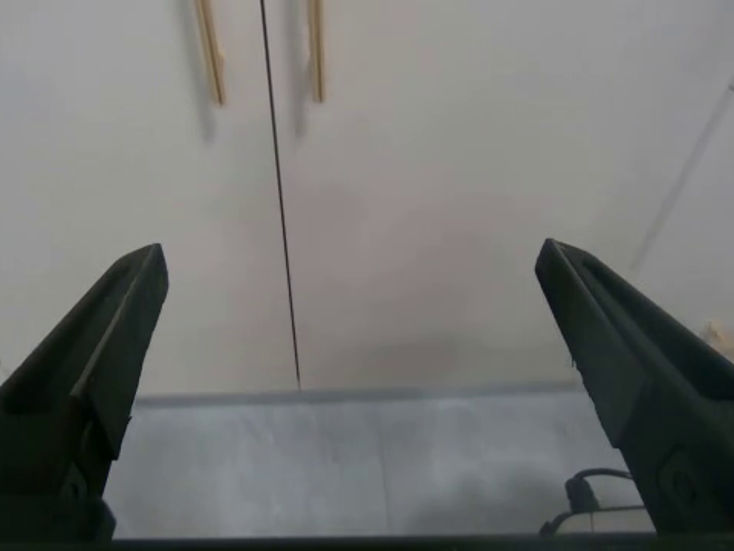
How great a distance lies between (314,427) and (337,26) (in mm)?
642

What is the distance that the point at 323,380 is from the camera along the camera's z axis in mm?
737

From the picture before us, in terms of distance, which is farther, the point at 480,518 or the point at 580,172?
the point at 480,518

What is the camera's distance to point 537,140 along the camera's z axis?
1.599 feet

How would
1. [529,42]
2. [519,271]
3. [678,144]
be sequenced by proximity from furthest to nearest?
[519,271]
[678,144]
[529,42]

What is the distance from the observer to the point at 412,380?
0.76 m

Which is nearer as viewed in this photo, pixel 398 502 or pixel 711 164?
pixel 711 164

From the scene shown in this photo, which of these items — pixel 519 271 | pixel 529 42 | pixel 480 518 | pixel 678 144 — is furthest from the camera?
pixel 480 518

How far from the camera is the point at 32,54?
0.38m

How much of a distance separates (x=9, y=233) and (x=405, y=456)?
63.9cm

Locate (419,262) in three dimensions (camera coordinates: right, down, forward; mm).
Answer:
(61, -15, 585)

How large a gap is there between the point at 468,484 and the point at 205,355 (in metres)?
0.45

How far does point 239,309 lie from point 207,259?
9.1 cm

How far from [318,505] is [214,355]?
11.08 inches

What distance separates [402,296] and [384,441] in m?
0.32

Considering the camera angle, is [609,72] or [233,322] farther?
[233,322]

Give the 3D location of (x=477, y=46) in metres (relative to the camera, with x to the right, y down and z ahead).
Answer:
(0.091, -0.188, 0.417)

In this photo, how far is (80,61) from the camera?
0.38 m

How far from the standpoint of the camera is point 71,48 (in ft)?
1.23

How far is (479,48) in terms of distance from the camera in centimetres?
41.9

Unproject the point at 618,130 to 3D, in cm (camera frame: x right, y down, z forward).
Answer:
(23.7, -13.7, 49.0)

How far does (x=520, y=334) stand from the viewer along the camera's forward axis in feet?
2.30

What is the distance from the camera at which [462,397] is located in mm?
891
